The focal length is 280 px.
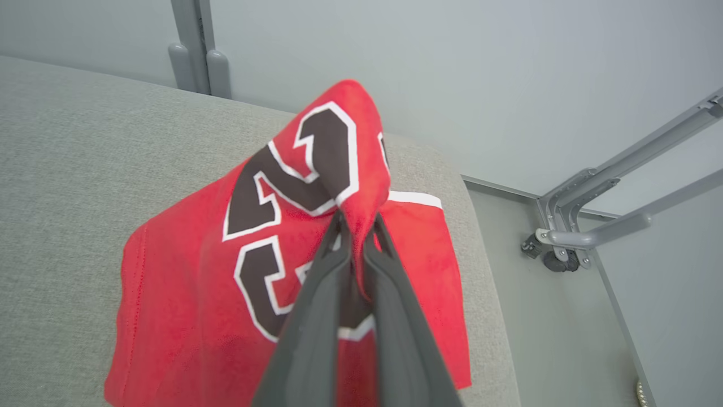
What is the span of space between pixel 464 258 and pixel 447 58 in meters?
0.420

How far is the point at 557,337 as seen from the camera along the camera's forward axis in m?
0.627

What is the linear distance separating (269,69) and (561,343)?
2.928ft

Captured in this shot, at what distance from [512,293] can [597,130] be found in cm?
45.0

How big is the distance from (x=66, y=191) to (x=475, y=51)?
2.043 ft

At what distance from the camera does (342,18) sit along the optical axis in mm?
490

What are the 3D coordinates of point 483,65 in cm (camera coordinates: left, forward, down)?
(-24.9, 54.9, -27.0)

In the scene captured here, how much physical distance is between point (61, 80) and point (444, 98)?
618 mm

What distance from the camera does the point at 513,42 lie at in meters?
0.509

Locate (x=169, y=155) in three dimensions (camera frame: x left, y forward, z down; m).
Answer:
(0.182, 0.262, -0.042)

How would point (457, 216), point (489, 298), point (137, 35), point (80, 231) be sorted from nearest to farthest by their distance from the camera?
point (80, 231) < point (489, 298) < point (457, 216) < point (137, 35)

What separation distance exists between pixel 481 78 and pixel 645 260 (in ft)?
1.782

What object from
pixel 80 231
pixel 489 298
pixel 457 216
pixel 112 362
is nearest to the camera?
pixel 112 362

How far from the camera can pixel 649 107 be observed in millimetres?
599

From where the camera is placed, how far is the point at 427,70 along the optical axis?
22.21 inches

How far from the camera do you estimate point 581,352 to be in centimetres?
62.3

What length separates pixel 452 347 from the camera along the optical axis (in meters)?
0.222

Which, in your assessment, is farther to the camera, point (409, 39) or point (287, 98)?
point (287, 98)

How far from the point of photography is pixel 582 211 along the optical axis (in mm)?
847

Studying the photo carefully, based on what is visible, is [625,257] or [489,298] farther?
[625,257]

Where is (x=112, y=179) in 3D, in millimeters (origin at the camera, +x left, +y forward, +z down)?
(212, 232, -18)

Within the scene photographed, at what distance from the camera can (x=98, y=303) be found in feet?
0.604

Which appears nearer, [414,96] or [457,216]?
[457,216]
